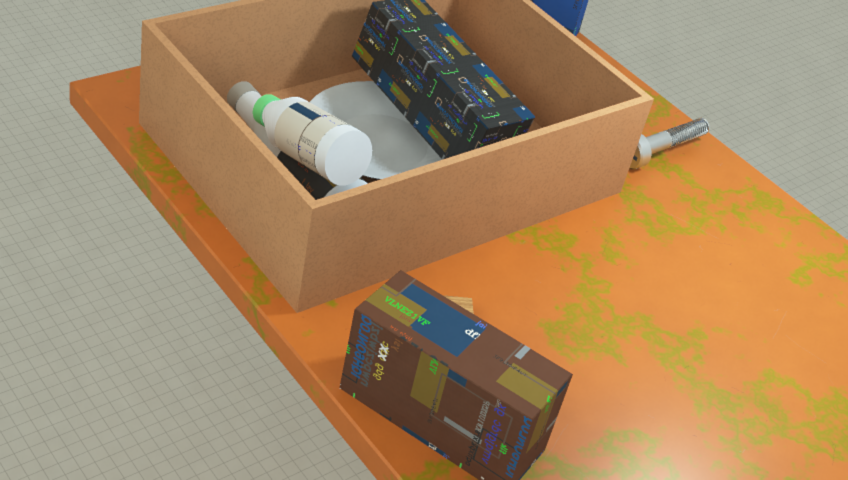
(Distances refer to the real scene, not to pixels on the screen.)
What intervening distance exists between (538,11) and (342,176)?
1.140 feet

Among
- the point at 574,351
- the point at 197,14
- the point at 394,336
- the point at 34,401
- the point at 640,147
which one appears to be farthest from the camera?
the point at 34,401

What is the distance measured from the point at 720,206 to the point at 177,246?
1.213 metres

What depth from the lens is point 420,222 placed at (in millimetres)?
1117

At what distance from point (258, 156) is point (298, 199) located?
0.210ft

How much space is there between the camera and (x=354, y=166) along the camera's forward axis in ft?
3.611

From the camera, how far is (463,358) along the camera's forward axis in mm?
951

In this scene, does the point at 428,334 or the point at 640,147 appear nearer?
the point at 428,334

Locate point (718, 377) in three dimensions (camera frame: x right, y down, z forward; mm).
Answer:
(265, 124, 1121)

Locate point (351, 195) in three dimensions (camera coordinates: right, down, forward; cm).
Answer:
(-6.0, -3.7, 103.4)

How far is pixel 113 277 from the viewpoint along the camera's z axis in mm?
2174

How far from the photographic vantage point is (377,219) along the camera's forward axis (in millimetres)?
1075

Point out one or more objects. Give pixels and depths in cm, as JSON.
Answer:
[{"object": "box", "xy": [452, 379], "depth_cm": 94.6}, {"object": "bottle", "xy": [314, 138], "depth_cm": 108.8}]

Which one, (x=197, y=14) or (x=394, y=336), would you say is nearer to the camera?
(x=394, y=336)

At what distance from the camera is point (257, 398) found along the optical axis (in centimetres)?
202.5

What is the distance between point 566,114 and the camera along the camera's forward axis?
52.19 inches

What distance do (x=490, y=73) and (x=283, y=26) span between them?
8.59 inches

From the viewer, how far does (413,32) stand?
4.138ft
